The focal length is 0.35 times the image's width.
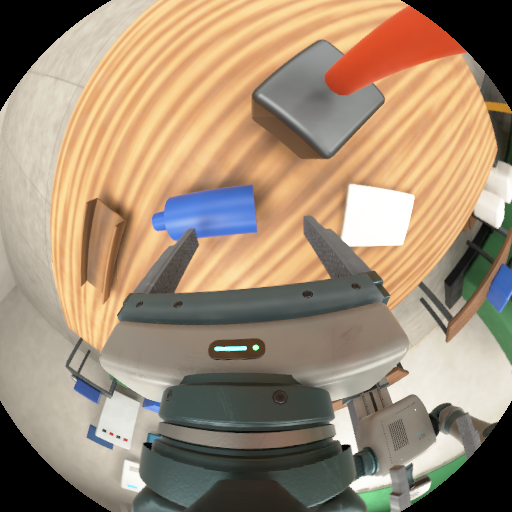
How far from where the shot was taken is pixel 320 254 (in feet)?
0.504

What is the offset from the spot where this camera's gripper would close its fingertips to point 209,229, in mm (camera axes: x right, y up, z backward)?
(-54, 5, -22)

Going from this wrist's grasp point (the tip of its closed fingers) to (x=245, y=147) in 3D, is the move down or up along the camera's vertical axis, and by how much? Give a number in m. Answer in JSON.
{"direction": "up", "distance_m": 0.133}

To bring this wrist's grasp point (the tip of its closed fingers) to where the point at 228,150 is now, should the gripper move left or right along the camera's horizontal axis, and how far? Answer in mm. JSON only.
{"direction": "left", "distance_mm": 34}

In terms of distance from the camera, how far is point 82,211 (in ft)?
0.845

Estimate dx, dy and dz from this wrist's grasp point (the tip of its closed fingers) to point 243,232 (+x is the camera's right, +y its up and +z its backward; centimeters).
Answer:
(-0.9, 0.2, -3.5)

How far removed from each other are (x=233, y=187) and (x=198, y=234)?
0.080 metres

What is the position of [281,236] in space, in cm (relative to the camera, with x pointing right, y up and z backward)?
(4.5, 3.4, -30.8)

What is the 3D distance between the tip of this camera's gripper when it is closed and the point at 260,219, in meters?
0.092

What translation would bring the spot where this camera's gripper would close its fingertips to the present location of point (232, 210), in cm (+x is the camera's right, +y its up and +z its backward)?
(-2.1, 2.6, -0.8)

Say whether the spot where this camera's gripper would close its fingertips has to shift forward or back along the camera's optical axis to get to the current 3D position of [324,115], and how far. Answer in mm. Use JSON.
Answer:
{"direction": "back", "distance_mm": 90}

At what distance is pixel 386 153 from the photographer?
22.4 cm

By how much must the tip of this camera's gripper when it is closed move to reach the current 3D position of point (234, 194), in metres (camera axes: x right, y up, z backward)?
(-0.020, 0.048, -0.009)

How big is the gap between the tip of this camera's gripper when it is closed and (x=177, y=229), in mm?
102

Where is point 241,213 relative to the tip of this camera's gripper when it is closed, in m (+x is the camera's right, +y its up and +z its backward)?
(-0.010, 0.023, -0.010)

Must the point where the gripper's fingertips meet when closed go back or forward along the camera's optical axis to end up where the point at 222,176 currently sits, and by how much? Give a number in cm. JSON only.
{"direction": "forward", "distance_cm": 4.8}

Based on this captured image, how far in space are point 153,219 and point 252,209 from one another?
156 millimetres

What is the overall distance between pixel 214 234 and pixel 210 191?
6.0 centimetres

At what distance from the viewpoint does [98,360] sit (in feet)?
8.802

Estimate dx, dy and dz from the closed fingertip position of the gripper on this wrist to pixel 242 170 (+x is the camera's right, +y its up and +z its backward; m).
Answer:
(-0.013, 0.101, -0.044)
